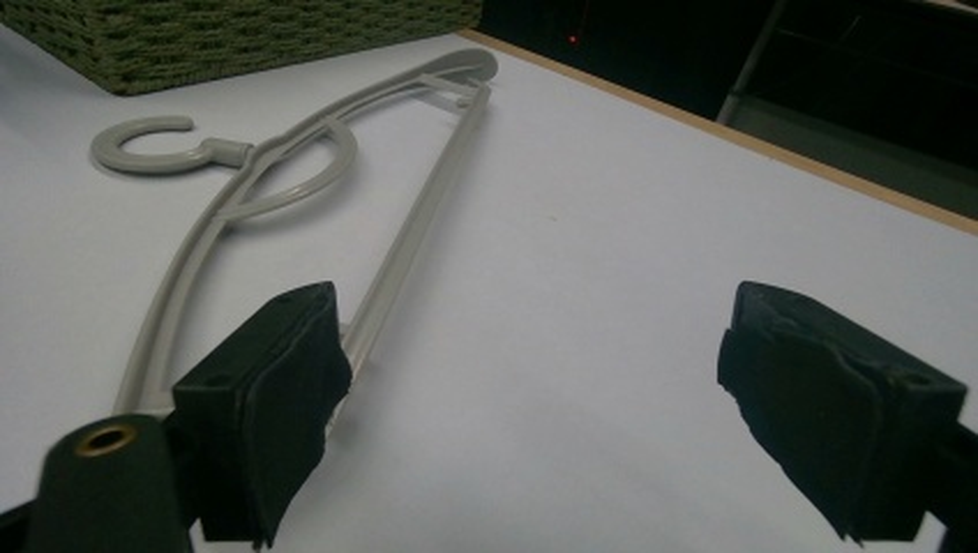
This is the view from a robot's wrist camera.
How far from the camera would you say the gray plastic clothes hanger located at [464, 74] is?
Roughly 0.421 m.
